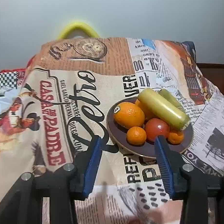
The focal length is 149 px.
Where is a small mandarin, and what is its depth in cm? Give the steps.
Position in the image: (136, 135)
Opposite edges: (126, 134), (146, 137)
Apparent span = sqrt((146 - 126)**2 + (137 - 134)**2) = 20 px
Real span ~ 3.7 cm
Depth = focal length * real span / apparent span = 149 * 3.7 / 20 = 27.6 cm
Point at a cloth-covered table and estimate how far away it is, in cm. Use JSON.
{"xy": [56, 114], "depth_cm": 32.4}
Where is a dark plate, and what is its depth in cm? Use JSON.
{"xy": [187, 143], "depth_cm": 27.6}
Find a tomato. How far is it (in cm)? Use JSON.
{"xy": [157, 129], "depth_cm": 27.2}
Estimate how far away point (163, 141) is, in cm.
10.5
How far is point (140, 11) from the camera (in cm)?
114.6
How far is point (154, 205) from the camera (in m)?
0.199
